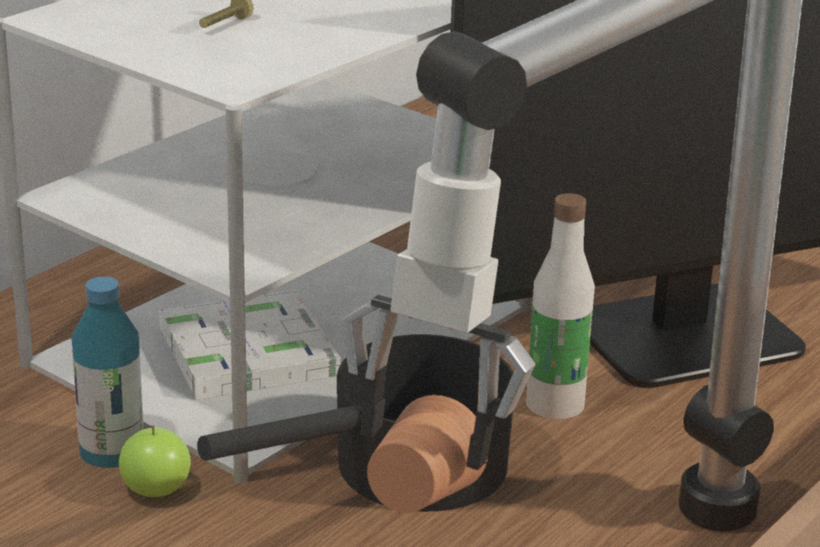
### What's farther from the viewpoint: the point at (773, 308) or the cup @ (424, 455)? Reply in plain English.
I think the point at (773, 308).

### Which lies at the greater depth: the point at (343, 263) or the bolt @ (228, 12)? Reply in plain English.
My answer is the point at (343, 263).

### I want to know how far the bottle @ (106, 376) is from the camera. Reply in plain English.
Looks like 5.4 feet.

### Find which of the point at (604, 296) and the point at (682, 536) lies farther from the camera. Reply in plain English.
Farther: the point at (604, 296)

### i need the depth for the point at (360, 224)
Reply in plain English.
It's 5.7 feet away.

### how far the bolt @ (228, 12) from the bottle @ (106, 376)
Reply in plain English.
It comes to 1.2 feet.

